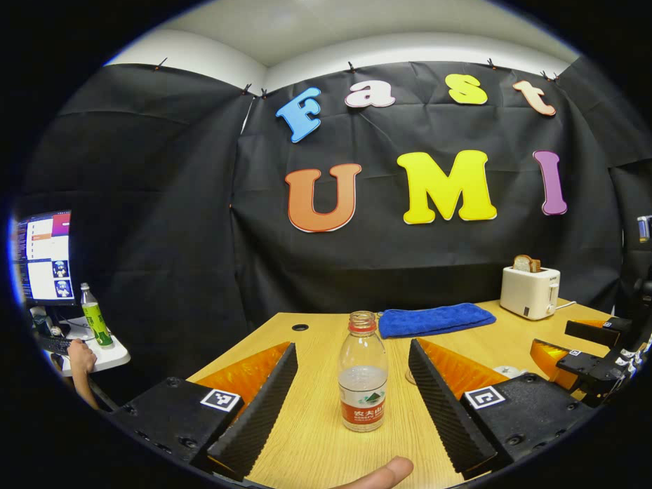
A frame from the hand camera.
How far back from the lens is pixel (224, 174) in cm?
It's 81.9 cm away.

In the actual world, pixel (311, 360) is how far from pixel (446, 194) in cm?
Somewhere around 66.7 cm.

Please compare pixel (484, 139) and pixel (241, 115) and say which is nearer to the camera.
Closer: pixel (484, 139)

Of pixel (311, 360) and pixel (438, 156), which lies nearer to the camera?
Pixel (311, 360) is in front.

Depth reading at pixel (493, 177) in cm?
Somewhere near 58.8 cm.

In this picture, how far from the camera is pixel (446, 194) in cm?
I'd estimate 63.7 cm.

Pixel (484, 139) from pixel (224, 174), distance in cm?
I get 103.1 cm.

